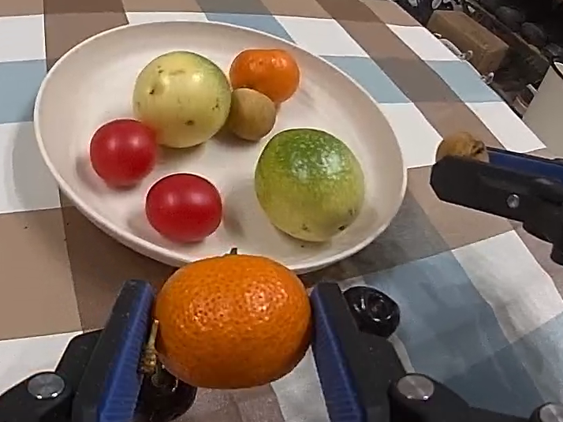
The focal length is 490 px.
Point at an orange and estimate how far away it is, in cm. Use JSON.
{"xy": [233, 315], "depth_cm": 10.3}
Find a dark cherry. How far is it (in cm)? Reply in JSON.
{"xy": [377, 312], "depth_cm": 18.2}
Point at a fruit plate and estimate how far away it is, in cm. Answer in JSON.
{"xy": [87, 87], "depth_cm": 26.7}
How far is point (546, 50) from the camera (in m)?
1.258
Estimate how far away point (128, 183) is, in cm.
22.0
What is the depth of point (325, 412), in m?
0.171
